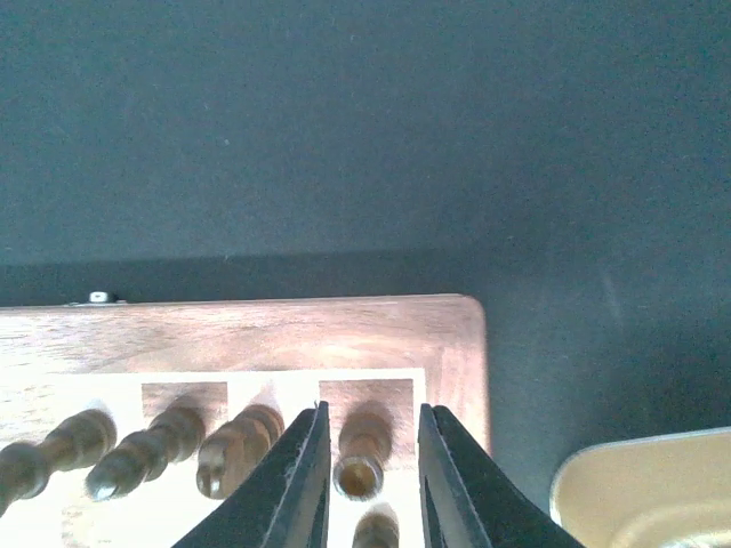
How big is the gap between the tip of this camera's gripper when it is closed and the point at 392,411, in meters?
0.049

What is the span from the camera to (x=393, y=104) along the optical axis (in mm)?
169

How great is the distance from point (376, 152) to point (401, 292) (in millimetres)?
54

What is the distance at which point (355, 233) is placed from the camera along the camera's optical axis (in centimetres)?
16.9

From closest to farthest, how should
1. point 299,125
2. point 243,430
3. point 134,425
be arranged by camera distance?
point 243,430 < point 134,425 < point 299,125

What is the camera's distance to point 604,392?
161 millimetres

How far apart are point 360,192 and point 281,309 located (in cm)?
5.5

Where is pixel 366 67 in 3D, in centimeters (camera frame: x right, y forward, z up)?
(0.2, 17.0, 7.9)

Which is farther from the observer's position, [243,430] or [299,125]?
[299,125]

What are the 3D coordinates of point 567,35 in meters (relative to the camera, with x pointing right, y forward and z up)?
(0.077, 0.164, 0.089)

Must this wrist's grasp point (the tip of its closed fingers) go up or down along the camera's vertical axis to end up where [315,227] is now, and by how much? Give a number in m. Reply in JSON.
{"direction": "up", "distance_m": 0.051}

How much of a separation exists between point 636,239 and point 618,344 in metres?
0.039

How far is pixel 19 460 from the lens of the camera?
0.379ft

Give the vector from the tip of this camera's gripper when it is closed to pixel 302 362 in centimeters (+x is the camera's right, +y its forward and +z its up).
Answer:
(-2.2, 5.0, 0.5)

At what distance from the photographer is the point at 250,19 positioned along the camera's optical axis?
0.174 metres

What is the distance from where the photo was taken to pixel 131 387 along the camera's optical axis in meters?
0.150

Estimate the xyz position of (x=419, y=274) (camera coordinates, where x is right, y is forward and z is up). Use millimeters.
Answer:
(22, 167, 0)

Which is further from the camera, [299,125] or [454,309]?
[299,125]

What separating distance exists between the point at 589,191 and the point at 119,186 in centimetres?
18.1

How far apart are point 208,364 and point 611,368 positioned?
142 mm

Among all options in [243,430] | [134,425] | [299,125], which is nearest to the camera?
[243,430]

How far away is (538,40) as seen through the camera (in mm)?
165

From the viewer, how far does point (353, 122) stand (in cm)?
17.0

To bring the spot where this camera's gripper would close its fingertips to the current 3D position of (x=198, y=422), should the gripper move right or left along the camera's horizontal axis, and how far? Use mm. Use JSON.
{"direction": "left", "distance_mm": 56}

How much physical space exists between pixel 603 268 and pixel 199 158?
15.8cm

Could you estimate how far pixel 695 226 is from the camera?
6.27 inches

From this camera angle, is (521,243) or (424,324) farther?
(521,243)
